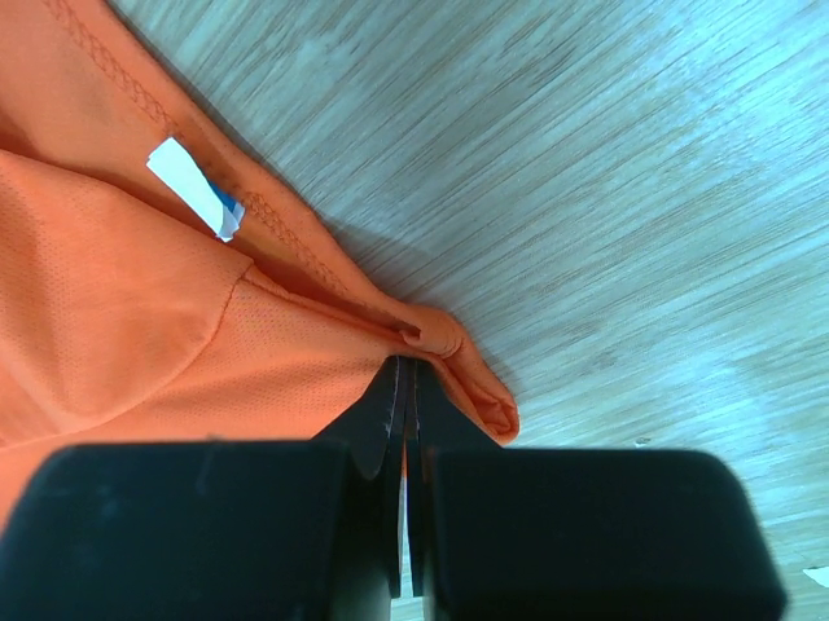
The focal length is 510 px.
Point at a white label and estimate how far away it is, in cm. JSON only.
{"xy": [194, 188], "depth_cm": 11.9}
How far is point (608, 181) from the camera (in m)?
0.111
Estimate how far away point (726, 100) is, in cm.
9.8
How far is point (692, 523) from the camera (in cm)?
3.2
